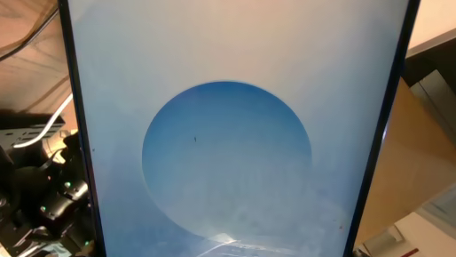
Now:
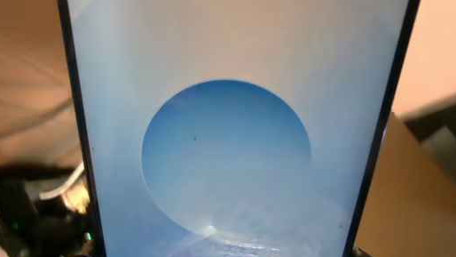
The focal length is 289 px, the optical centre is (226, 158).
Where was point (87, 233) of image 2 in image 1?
[67, 183]
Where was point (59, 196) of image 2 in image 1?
[34, 144]
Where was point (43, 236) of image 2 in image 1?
[20, 185]
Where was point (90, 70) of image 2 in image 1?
moved
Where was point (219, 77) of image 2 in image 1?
moved
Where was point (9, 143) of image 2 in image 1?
out of view
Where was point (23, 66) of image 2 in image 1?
out of view
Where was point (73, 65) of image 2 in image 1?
on the gripper
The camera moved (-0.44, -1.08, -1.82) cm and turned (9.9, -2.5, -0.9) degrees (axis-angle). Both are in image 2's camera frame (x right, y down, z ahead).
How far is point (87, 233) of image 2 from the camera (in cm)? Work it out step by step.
Match in image 1: (67, 183)
Lens distortion: small
With the camera's turn undone = (67, 183) rotated by (-9.9, 2.5, 0.9) degrees = (78, 231)
Shift in x = 78 - 87 = -9 px, too small to triangulate
Estimated depth: about 43.3 cm
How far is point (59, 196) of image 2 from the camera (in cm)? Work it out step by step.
Match in image 1: (34, 144)
Lens distortion: small
With the camera's turn undone = (34, 144) rotated by (-9.9, 2.5, 0.9) degrees = (51, 191)
Shift in x = 51 - 59 = -8 px, too small to triangulate
Estimated depth: about 58.3 cm
